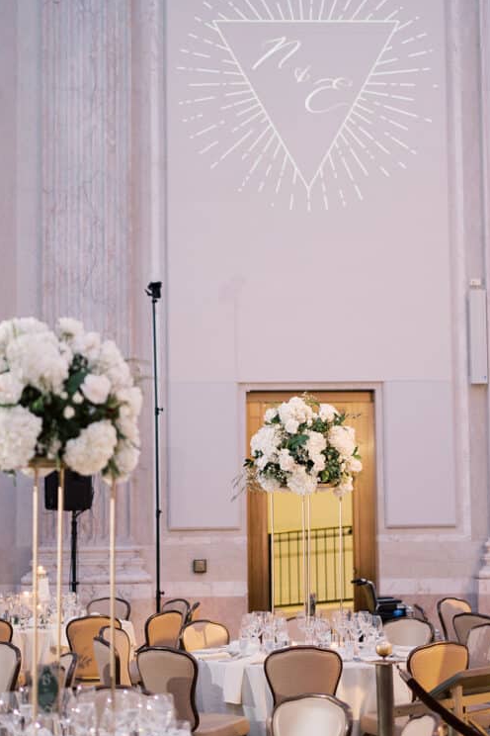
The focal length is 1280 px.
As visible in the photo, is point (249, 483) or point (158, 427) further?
point (158, 427)

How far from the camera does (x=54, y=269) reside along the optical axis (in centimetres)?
1276

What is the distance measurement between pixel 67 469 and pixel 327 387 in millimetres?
8793

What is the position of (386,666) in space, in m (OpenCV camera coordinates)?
(0.61, 1.28, 5.48)

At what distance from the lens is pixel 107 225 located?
12825mm

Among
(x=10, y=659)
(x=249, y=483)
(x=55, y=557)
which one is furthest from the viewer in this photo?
(x=55, y=557)

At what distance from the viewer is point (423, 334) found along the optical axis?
43.1ft

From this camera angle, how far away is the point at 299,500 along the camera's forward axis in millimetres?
13105

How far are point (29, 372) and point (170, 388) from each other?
28.4 ft

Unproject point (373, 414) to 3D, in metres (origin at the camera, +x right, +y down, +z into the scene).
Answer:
(1.33, 0.48, 13.18)

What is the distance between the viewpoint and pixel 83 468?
427 cm

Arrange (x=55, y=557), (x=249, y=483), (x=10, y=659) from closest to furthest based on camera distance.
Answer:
(x=10, y=659), (x=249, y=483), (x=55, y=557)

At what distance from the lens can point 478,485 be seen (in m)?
13.1

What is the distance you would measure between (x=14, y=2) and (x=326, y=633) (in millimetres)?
7990

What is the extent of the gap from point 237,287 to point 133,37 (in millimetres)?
2832

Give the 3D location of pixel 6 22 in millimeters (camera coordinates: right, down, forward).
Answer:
(-2441, -3532, 13113)

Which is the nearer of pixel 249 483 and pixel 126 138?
pixel 249 483

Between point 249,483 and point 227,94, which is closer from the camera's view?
point 249,483

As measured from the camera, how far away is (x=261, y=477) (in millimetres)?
8964

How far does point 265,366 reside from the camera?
13.0m

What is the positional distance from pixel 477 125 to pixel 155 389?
4411 millimetres

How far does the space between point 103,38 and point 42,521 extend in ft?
16.1

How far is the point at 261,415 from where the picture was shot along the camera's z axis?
13.1 m
